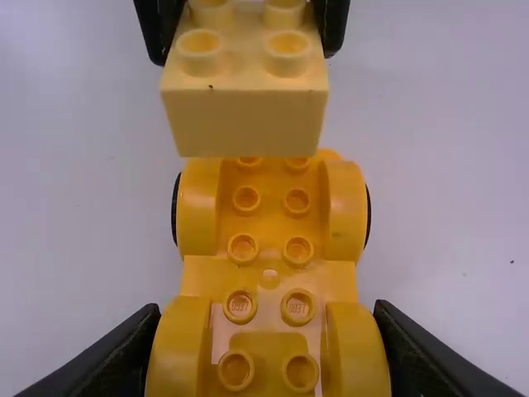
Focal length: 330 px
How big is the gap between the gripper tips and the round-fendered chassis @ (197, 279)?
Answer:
24 mm.
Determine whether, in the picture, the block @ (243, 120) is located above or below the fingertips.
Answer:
Above.
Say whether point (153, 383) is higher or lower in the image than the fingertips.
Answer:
Lower.
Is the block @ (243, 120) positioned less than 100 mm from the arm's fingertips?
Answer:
Yes.
